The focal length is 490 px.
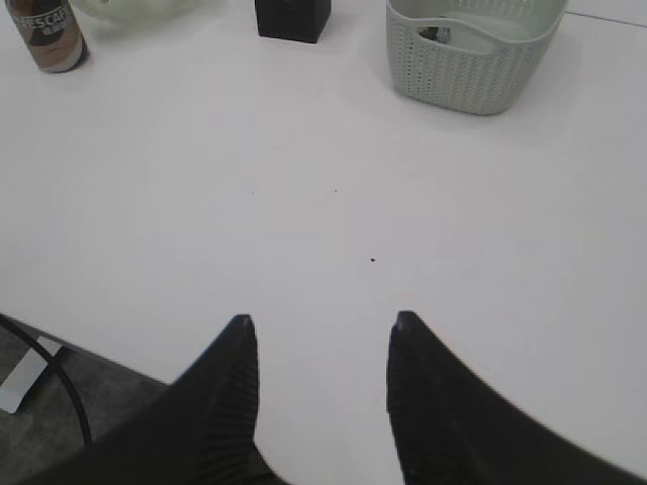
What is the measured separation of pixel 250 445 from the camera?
107 mm

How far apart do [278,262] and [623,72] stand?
0.42m

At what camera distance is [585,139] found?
467 mm

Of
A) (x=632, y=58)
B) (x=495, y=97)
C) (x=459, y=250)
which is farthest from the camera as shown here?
(x=632, y=58)

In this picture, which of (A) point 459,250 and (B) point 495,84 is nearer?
(A) point 459,250

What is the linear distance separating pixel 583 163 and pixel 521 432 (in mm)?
438

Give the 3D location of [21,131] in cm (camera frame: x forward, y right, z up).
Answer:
(49.6, -30.1, 9.1)

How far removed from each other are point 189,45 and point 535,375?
495 mm

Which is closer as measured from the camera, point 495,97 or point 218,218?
point 218,218

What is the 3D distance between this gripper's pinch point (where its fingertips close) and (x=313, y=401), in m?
0.23

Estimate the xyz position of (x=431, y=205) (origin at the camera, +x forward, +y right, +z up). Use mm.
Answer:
(425, 90, 15)

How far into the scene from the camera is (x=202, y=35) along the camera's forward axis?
0.59 m

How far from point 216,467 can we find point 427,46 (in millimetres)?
428

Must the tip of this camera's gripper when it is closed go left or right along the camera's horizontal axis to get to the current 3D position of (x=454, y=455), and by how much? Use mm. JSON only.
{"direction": "right", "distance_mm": 19}

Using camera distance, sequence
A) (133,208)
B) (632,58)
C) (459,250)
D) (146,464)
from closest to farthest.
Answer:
(146,464)
(459,250)
(133,208)
(632,58)

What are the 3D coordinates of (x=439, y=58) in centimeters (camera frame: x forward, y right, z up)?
(44.7, 10.2, 14.8)

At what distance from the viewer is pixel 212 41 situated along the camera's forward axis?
1.915ft

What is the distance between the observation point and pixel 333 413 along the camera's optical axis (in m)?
0.32

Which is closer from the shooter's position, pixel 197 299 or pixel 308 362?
pixel 308 362

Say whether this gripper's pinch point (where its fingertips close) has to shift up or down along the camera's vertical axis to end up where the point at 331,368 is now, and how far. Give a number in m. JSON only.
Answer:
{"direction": "down", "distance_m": 0.074}

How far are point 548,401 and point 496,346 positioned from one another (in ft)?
0.15

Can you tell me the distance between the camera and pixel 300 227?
41.3 centimetres

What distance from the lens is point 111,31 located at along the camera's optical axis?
601 millimetres

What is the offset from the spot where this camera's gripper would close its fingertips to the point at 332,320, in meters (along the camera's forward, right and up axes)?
(0.241, 0.006, -0.046)

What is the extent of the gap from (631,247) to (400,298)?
189 mm

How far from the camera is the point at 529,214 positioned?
1.365ft

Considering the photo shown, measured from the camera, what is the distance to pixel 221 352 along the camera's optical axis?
96 millimetres
